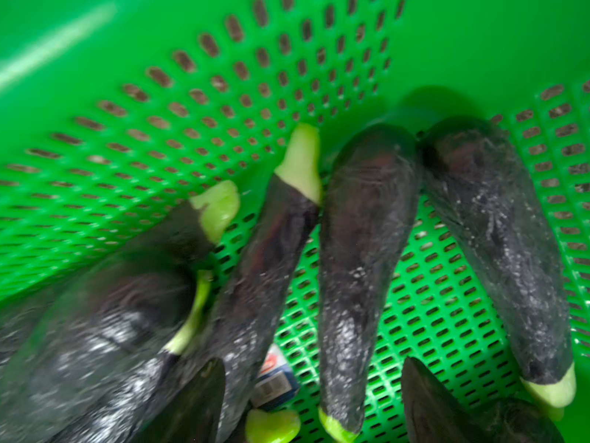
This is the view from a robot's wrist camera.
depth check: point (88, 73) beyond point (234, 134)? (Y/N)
N.

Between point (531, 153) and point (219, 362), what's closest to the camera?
Point (219, 362).

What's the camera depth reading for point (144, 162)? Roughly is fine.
Approx. 10 cm.

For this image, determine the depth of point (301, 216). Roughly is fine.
Approx. 11 cm.

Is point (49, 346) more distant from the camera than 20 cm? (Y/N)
N.

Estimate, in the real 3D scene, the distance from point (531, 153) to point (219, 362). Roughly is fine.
Approx. 16 cm.

